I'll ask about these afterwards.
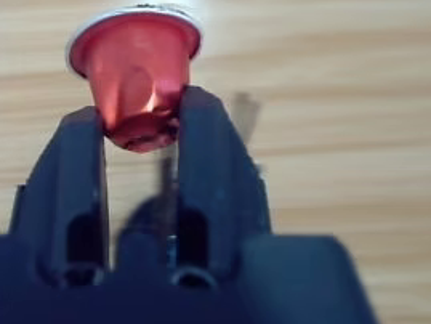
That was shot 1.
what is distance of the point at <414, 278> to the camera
414 millimetres

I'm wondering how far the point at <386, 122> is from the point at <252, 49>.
147 millimetres

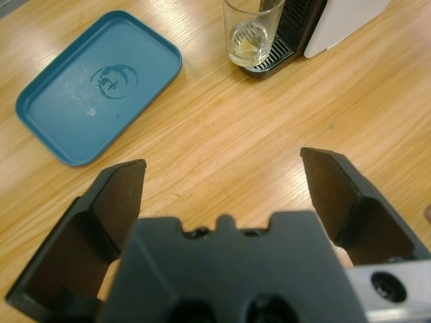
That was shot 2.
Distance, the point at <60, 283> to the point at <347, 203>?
102 millimetres

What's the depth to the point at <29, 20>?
338 millimetres

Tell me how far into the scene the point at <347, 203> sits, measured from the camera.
77 millimetres

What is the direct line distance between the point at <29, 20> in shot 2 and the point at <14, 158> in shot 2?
261 millimetres

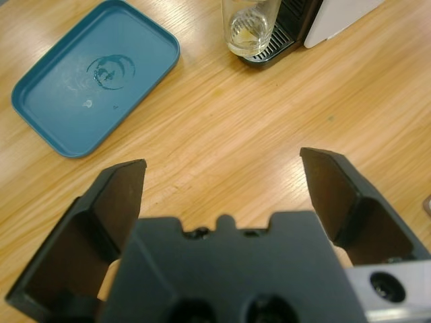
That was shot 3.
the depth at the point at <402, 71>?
300 millimetres

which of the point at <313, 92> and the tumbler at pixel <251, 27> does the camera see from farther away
The point at <313, 92>

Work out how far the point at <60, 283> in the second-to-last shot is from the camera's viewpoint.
60 millimetres

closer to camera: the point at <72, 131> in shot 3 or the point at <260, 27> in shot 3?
The point at <260, 27> in shot 3

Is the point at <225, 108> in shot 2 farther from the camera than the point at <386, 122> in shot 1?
No

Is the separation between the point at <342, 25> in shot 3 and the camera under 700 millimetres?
Yes

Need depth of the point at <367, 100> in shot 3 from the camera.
294 millimetres

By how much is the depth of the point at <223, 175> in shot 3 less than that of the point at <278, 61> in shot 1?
217 millimetres

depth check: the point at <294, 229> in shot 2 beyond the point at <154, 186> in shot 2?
No

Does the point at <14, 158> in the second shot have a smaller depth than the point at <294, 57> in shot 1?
Yes

